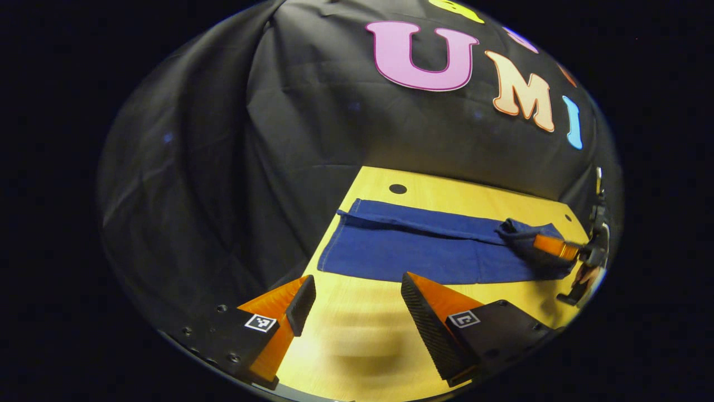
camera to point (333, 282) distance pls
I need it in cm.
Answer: Maybe 26.8cm.
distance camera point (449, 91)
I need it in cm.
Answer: It's about 34.2cm away.
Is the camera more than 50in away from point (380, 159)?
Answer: no
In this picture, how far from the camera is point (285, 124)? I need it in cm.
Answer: Roughly 47.8cm from the viewpoint.
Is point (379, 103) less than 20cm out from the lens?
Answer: no
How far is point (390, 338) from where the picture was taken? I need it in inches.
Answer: Maybe 7.2in.
